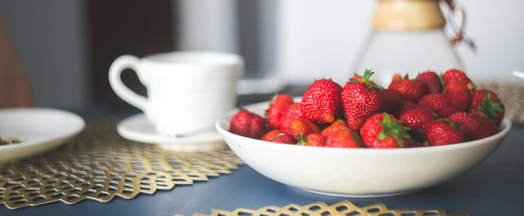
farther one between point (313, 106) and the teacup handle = The teacup handle.
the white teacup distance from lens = 64.4 centimetres.
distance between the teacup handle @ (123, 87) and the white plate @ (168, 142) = 10.0 centimetres.
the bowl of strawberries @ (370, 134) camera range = 48.0 centimetres.
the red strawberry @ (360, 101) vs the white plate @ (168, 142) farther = The white plate.
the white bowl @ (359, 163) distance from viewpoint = 46.6 centimetres.
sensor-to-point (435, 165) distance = 47.4 centimetres.
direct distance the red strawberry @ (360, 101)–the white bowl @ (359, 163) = 5.2 centimetres.
